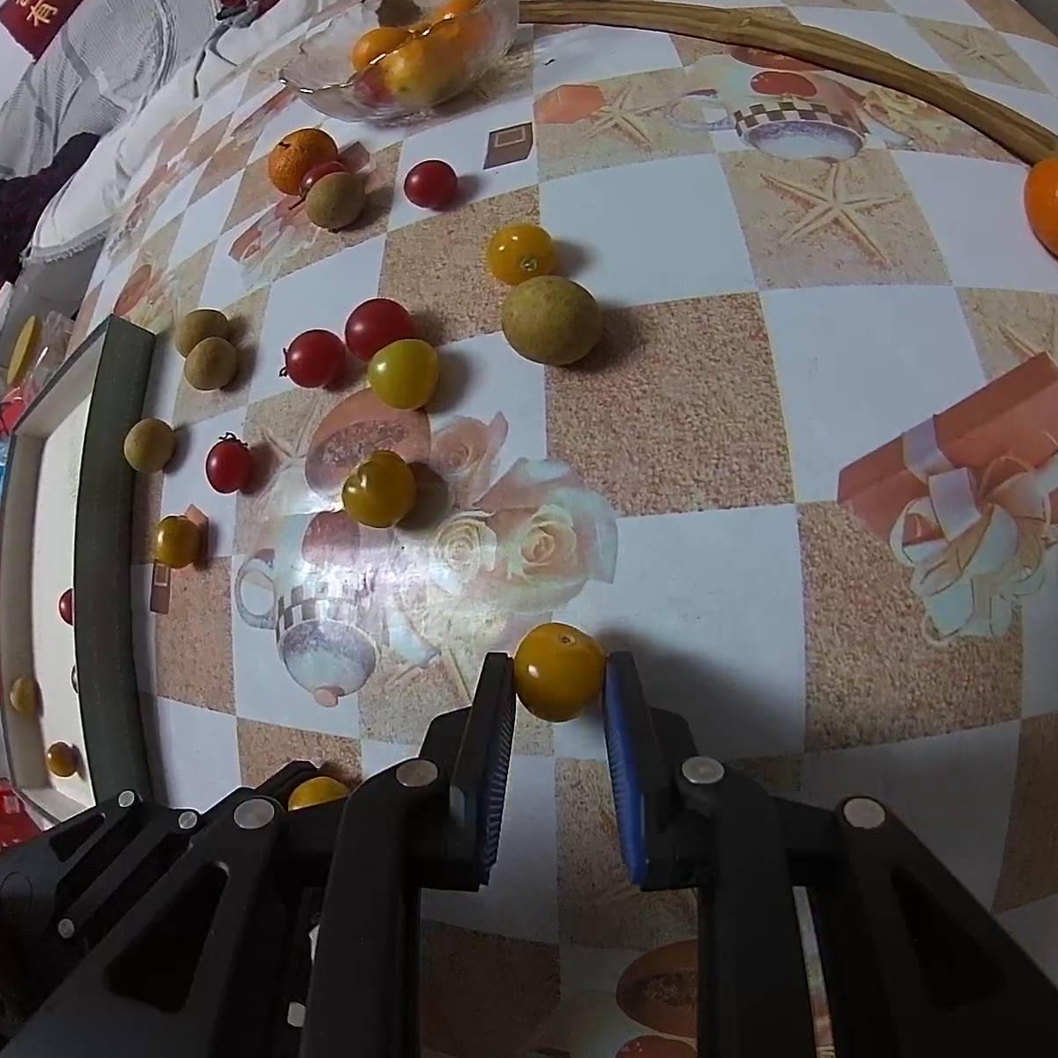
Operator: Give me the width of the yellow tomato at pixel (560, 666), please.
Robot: 20 mm
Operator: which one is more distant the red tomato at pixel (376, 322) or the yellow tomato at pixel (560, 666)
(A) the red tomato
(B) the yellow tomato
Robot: (A)
